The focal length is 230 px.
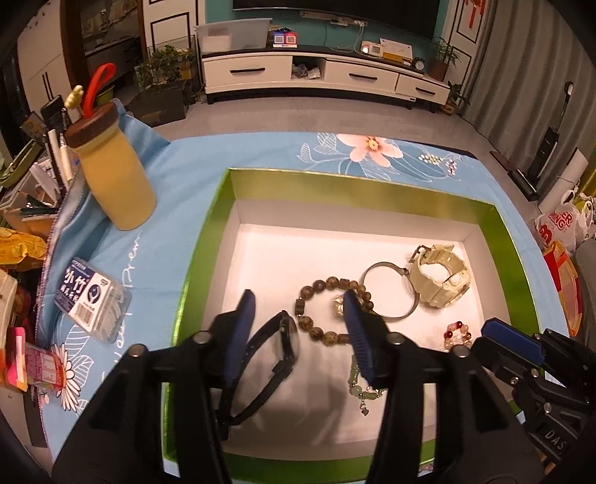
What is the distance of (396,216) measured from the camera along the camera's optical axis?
206 millimetres

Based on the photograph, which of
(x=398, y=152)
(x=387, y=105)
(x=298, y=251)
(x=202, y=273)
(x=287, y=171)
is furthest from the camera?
(x=387, y=105)

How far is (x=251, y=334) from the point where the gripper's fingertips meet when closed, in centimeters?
6.8

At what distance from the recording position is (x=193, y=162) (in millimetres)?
287

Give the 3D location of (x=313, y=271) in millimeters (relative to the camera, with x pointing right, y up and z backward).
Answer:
(14, -32, -204)

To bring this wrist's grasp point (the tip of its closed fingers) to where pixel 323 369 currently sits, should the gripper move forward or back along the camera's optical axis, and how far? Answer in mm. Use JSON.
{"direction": "forward", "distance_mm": 24}

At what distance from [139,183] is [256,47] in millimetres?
1499

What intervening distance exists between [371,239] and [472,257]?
134 millimetres

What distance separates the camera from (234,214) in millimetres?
200

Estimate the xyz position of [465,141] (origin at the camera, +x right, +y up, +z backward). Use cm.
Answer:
(144.6, 81.7, -146.6)

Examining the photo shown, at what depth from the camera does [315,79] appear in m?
1.388

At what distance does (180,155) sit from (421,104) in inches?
88.80

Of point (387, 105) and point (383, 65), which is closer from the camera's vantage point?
point (383, 65)

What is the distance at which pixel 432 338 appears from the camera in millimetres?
169

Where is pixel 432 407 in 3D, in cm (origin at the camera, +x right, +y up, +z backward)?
(11.7, -15.0, -13.1)

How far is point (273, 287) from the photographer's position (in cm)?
19.2

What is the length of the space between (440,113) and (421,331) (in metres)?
2.498

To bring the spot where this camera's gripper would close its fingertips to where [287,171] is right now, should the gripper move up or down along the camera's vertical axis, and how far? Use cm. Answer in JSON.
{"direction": "up", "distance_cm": 8.5}

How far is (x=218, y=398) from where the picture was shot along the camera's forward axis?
0.127 metres

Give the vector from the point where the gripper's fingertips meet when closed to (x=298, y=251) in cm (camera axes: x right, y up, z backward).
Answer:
(0.0, 2.0, -8.5)

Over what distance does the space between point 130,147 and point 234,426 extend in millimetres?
276

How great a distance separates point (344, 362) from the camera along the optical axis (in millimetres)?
158

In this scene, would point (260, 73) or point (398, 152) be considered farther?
point (260, 73)

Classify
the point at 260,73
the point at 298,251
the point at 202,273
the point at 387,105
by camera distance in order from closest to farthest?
the point at 202,273, the point at 298,251, the point at 260,73, the point at 387,105

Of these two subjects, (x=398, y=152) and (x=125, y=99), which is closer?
(x=398, y=152)

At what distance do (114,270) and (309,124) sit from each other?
1317 millimetres

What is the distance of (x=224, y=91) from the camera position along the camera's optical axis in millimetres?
1318
